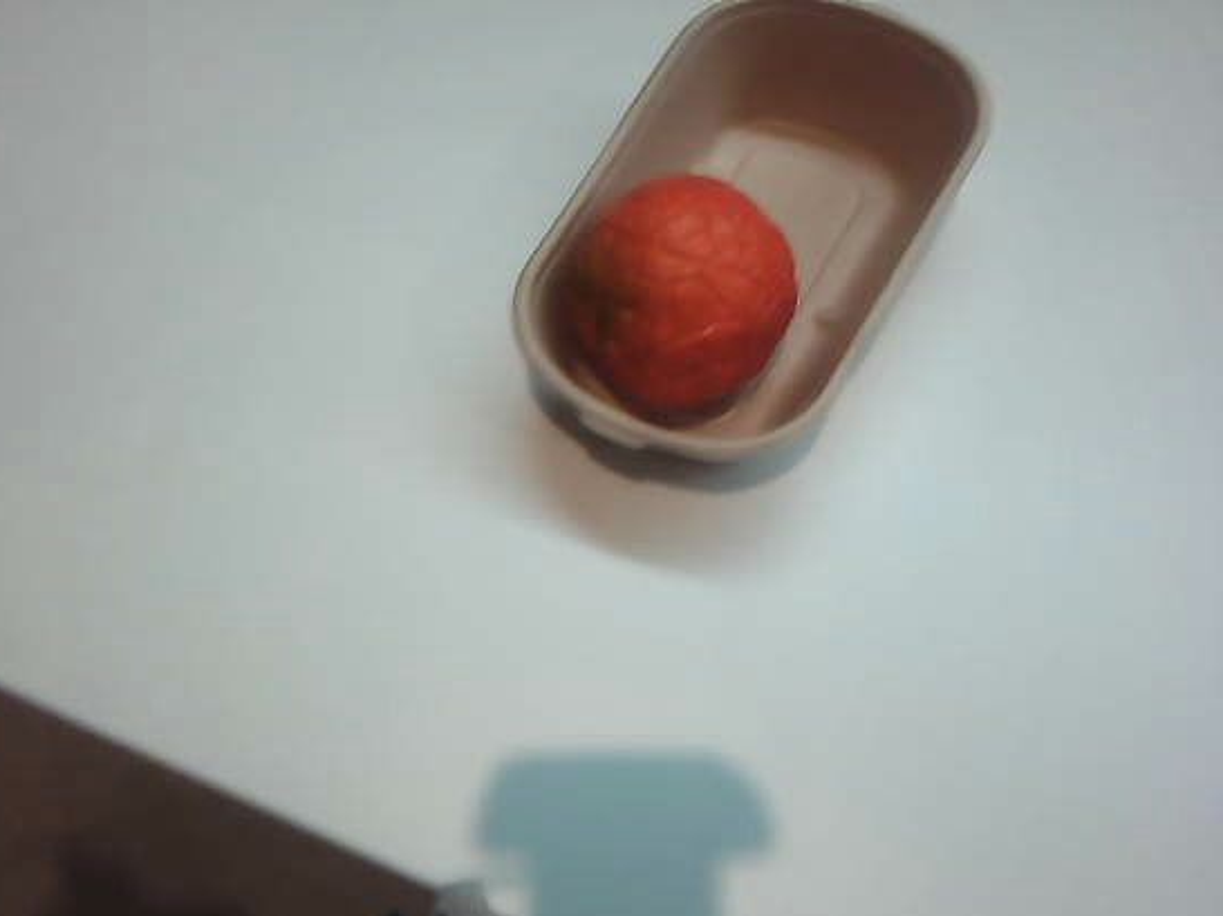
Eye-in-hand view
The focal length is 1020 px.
Judging by the image, how wide do you think the orange at column 682, row 292 is?
Answer: 73 millimeters
Say how far the orange at column 682, row 292 is from the lunchbox at column 552, row 292.
Answer: 53 millimeters
What's the distance from my viewpoint to the lunchbox at column 552, row 292?
Answer: 345 millimeters
